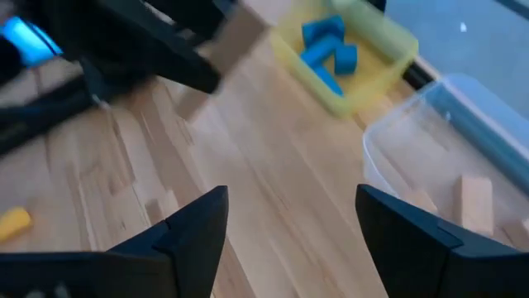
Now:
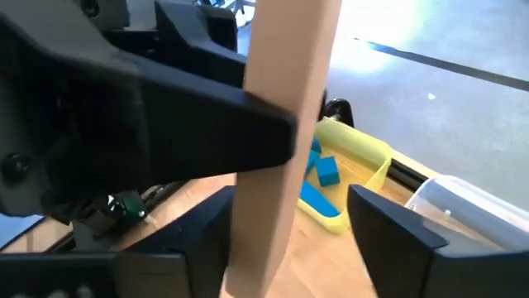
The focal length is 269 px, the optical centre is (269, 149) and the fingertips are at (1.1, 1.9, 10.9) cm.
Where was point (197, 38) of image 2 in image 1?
out of view
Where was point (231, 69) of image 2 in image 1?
out of view
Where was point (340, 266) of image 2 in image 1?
[336, 147]
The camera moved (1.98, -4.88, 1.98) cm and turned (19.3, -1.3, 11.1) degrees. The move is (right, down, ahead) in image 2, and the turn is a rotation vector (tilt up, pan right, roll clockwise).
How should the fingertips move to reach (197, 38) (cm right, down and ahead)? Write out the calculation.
Match in image 1: out of view, so can't triangulate
Estimated depth ≈ 9.9 cm
Right of the camera = (x - centre x) * depth / focal length = (197 - 269) * 9.9 / 269 = -2.6 cm
Down from the camera = (y - centre y) * depth / focal length = (38 - 149) * 9.9 / 269 = -4.1 cm
From the fingertips = (right, down, depth) - fingertips = (-2.6, -4.1, 9.9) - (1.1, 1.9, 10.9) = (-3.7, -6.0, -1.0) cm
If I closed now, would that point be between the fingertips? no
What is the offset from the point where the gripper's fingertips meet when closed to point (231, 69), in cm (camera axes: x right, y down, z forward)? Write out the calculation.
Match in image 1: out of view, so can't triangulate
Estimated depth ≈ 9.8 cm
Right of the camera = (x - centre x) * depth / focal length = (231 - 269) * 9.8 / 269 = -1.4 cm
Down from the camera = (y - centre y) * depth / focal length = (69 - 149) * 9.8 / 269 = -2.9 cm
From the fingertips = (right, down, depth) - fingertips = (-1.4, -2.9, 9.8) - (1.1, 1.9, 10.9) = (-2.5, -4.8, -1.1) cm
If I closed now, would that point be between the fingertips? no
